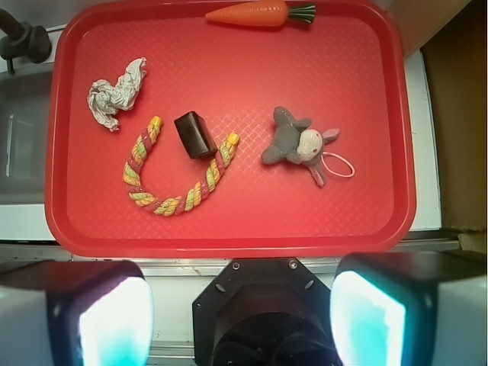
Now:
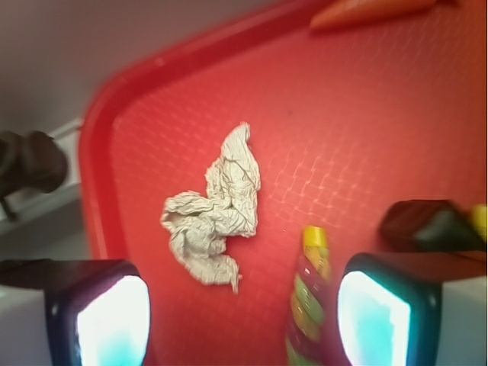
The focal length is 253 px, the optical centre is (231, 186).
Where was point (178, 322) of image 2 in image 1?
[83, 145]
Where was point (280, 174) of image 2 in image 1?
[156, 90]
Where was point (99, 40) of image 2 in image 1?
out of view
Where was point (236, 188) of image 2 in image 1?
[124, 85]
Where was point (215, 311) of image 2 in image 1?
[102, 144]
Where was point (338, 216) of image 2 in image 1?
[173, 117]
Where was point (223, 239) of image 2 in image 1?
[115, 109]
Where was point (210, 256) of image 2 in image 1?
[106, 114]
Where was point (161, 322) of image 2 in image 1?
[75, 143]
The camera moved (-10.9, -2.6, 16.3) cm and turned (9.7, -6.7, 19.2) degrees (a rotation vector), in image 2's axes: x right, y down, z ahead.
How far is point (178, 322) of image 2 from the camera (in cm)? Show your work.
Match in image 1: (83, 145)
Lens distortion: small
Without the rotation = (83, 145) rotated by (-9.7, 6.7, -19.2) degrees = (122, 232)
Parallax in y = 232 - 322 = -90 px
Pixels from centre = 232 - 186 = 46 px
Depth = (focal length × move down - pixels from centre × move ahead) / parallax = (253 × (-2.6) - 46 × 16.3) / (-90) = (-657.8 - 749.8) / (-90) = -1407.6 / (-90) = 15.6 cm
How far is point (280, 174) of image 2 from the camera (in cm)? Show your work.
Match in image 1: (156, 90)
Lens distortion: small
Without the rotation = (156, 90) rotated by (-9.7, 6.7, -19.2) degrees = (171, 161)
Parallax in x = 171 - 280 = -109 px
Pixels from centre = 171 - 231 = -60 px
Depth = (focal length × move right - pixels from centre × move ahead) / parallax = (253 × (-10.9) - (-60) × 16.3) / (-109) = (-2757.7 - (-978)) / (-109) = -1779.7 / (-109) = 16.3 cm
